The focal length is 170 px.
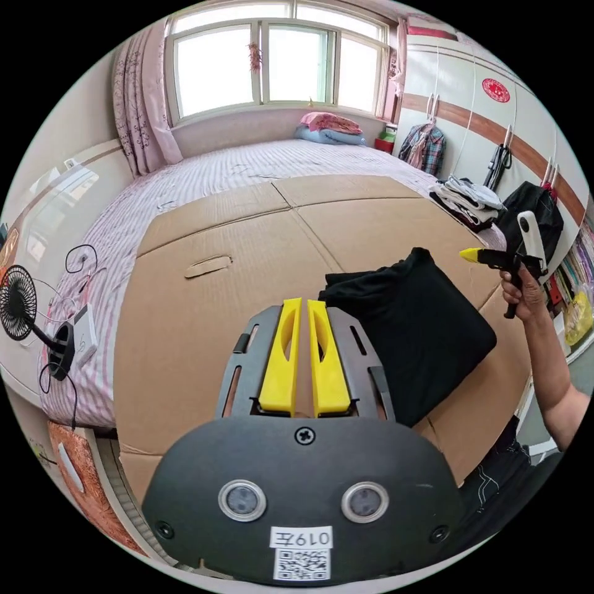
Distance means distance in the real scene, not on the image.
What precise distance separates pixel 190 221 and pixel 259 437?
61.0cm

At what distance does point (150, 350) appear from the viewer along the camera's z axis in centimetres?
23.9

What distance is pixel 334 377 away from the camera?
0.237 feet

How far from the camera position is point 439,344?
0.719 feet

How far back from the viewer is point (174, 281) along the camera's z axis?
325 mm

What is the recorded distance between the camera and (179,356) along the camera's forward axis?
239 mm

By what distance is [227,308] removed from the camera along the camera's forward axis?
0.291 m

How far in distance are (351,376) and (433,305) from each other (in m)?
0.271

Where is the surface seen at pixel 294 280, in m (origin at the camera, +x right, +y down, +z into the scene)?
(-0.010, -0.039, 0.326)

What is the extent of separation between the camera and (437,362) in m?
0.209

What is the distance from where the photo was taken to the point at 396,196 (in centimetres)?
58.0

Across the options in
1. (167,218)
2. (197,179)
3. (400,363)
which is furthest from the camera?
(197,179)

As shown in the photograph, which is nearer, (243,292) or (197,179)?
(243,292)

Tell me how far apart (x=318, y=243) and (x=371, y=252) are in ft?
0.402

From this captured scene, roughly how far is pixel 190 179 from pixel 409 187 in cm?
126.6

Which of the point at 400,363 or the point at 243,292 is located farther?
the point at 243,292

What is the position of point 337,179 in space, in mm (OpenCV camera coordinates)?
(162, -527, 639)

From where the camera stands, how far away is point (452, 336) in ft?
0.713

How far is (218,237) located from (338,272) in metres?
0.315

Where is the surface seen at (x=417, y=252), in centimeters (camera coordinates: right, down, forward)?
(23.2, -9.6, 29.1)

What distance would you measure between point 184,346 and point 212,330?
59 millimetres

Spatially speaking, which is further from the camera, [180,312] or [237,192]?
[237,192]

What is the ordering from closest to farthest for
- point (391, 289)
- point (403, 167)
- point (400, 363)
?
point (400, 363) < point (391, 289) < point (403, 167)
